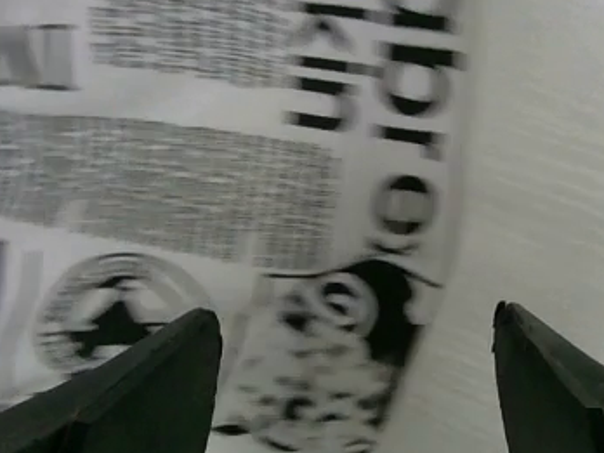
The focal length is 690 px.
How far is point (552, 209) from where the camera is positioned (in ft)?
0.658

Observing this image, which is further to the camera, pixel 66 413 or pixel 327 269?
pixel 327 269

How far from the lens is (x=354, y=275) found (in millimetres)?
233

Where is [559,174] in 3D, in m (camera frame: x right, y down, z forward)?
(0.077, -0.016, 0.198)

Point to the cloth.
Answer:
[169, 124]

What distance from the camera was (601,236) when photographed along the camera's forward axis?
0.641 feet

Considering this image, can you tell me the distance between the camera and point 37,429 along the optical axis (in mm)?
87

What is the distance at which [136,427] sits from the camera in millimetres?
102

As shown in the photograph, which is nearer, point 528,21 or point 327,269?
point 528,21

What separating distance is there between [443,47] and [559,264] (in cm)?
7.5

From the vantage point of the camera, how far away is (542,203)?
0.202 meters

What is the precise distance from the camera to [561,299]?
204 millimetres

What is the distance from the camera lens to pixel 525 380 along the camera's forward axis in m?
0.116

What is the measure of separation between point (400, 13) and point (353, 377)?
0.123 m

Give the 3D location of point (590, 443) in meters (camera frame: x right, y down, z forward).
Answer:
(0.034, 0.026, 0.078)

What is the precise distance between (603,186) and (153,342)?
13.7cm
